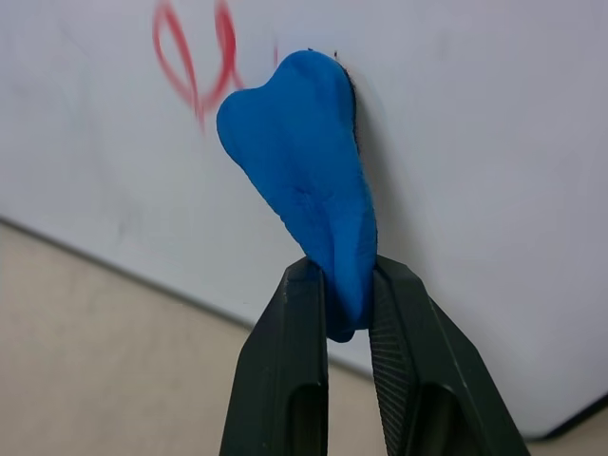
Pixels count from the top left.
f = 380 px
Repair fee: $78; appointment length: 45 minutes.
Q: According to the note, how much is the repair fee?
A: $78
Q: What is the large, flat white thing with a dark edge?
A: A whiteboard
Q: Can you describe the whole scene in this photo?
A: A dark two-fingered gripper holds a crumpled blue item, possibly a cloth, against a whiteboard. Red marker-like strokes are visible on the board near the top. A blurry beige surface shows beyond the board's dark edge.
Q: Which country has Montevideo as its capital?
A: Uruguay
Q: What depth does the camera see pixel (265,71) at? Reply in plain English.
A: Pixel (265,71) sits about 12.2 centimeters away.
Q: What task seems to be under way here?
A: The gripper seems to be wiping red marks off a whiteboard.
